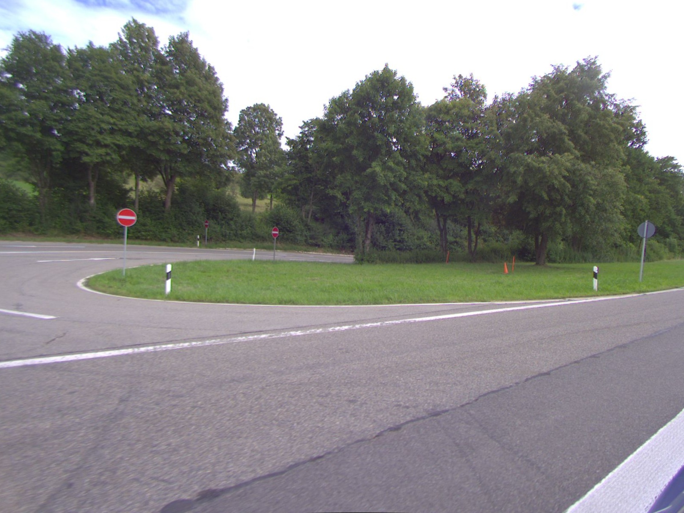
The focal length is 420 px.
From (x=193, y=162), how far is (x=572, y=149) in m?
30.7

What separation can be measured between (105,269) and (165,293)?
9735mm

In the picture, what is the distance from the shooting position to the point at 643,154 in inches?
1626

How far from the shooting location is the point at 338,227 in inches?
2115

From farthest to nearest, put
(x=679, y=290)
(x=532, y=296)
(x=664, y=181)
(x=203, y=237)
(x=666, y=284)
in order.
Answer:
(x=664, y=181) > (x=203, y=237) > (x=666, y=284) > (x=679, y=290) > (x=532, y=296)

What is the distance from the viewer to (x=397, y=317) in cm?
936

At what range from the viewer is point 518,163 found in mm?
28122

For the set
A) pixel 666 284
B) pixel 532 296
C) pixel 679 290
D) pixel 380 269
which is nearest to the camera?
pixel 532 296

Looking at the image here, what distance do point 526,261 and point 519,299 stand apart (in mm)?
27169

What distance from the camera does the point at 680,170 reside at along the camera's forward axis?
156ft

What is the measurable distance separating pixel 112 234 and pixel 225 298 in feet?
98.3

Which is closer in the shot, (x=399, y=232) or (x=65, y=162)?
(x=65, y=162)

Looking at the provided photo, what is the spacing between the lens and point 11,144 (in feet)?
102

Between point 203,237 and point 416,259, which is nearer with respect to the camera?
point 416,259

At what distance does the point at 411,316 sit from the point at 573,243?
44343 mm

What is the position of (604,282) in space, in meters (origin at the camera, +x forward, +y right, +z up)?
(18.69, 11.84, -1.15)

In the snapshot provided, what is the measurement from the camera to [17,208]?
32965 millimetres

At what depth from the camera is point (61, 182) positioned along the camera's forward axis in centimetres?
3545

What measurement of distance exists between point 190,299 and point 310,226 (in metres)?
38.1

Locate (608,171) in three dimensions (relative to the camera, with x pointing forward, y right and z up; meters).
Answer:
(27.17, 17.52, 5.36)

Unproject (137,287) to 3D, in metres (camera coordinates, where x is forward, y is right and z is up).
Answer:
(15.32, -7.20, -1.05)

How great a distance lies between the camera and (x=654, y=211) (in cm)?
4627

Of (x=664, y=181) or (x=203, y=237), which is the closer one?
(x=203, y=237)
